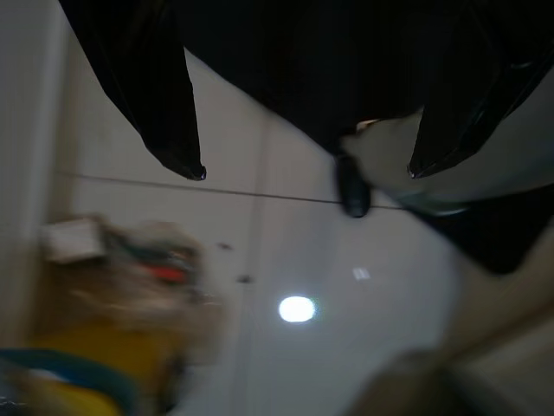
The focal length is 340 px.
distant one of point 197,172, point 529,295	point 529,295
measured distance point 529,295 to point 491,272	11 centimeters
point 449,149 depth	9 centimeters
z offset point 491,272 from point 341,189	10 centimeters
